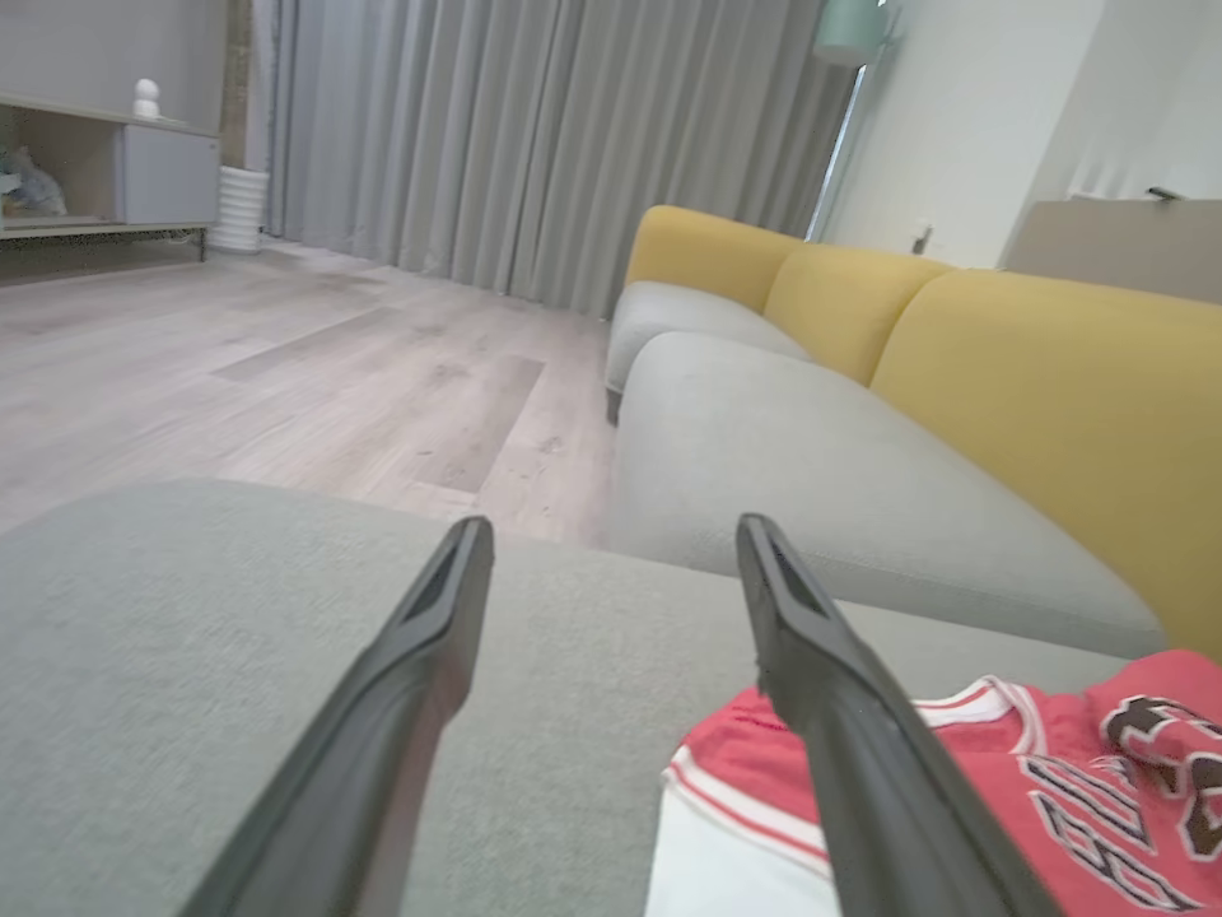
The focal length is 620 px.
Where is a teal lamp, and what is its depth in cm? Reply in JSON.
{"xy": [849, 36], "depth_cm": 260.8}
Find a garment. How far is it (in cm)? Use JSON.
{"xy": [1178, 810], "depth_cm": 25.2}
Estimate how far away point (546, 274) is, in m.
3.510
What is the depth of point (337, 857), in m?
0.055
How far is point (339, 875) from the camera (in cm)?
5.4
